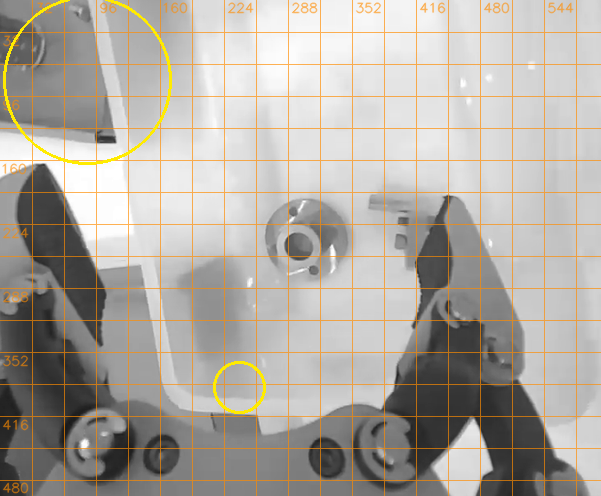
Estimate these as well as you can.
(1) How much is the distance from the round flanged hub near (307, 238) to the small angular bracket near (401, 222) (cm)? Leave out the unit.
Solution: 5.8
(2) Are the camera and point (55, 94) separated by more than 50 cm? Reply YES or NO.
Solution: NO
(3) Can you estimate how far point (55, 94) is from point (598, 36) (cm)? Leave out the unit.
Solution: 37.1
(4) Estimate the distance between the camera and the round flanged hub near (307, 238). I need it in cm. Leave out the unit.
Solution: 26.5
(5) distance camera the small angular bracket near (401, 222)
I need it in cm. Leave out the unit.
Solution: 25.5
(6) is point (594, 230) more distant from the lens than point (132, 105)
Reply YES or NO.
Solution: YES
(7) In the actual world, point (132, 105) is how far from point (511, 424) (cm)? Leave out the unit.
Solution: 21.2
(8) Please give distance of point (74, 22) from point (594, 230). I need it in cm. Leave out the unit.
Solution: 38.1
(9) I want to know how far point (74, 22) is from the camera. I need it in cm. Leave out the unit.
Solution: 26.2
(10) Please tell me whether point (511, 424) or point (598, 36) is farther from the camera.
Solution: point (598, 36)
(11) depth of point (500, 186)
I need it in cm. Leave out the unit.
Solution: 24.8
